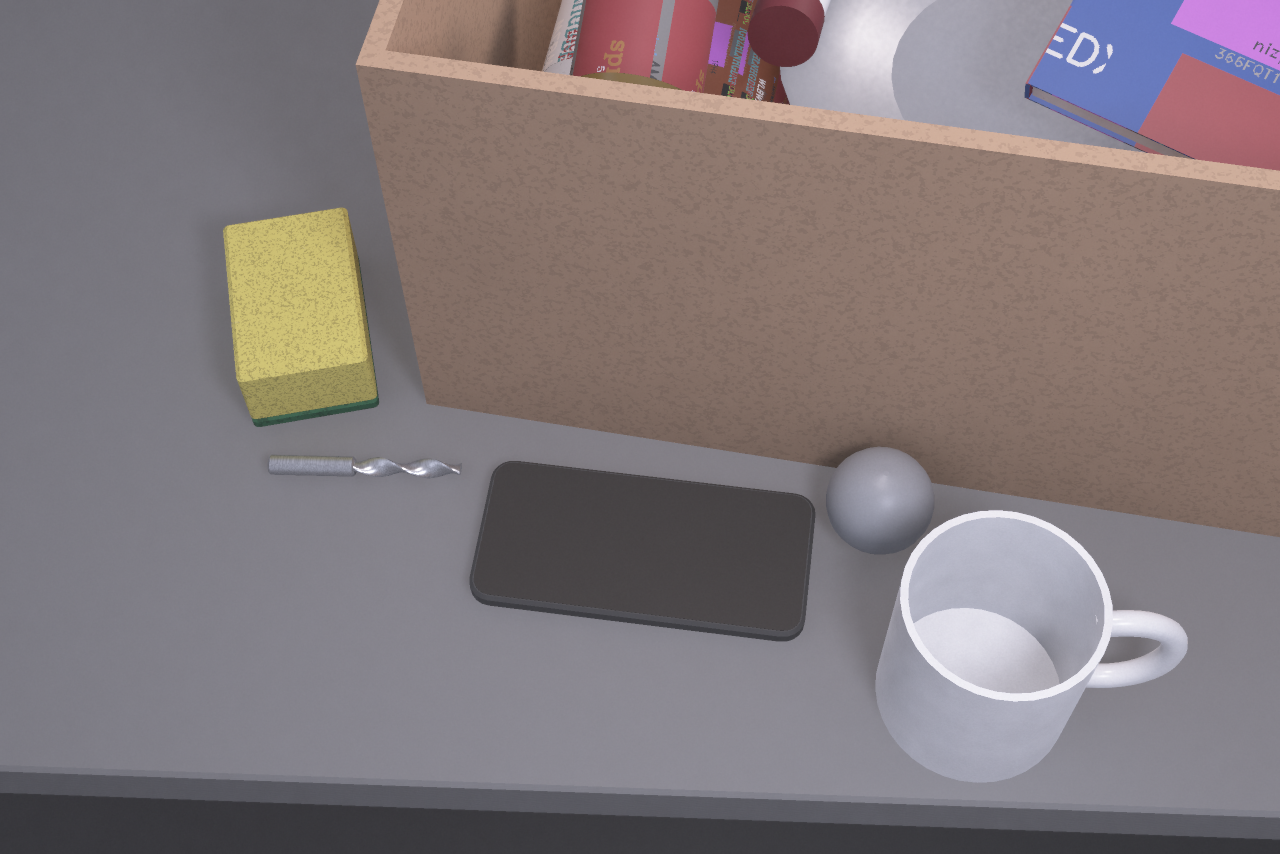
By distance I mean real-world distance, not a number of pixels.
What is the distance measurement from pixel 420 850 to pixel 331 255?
3.133 ft

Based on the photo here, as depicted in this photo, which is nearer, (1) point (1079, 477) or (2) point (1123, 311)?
(2) point (1123, 311)

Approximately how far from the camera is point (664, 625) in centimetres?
71.9

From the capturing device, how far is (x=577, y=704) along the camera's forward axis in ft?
2.309

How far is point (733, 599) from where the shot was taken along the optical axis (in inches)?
28.32

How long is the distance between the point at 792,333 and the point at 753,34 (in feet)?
0.432

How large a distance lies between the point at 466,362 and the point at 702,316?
12.0 cm

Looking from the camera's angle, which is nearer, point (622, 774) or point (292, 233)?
point (622, 774)

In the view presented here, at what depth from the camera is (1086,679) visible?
62.5 cm

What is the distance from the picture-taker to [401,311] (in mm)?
810

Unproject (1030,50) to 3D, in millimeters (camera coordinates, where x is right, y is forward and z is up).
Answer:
(184, 800, 177)

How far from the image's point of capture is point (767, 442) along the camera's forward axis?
0.755 metres

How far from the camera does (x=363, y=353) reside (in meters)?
0.749

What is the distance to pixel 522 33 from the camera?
2.706 ft

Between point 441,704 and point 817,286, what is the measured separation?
23.2cm

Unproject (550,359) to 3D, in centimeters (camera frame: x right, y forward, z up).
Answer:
(-3.8, 73.1, 2.9)

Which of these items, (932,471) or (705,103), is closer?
(705,103)
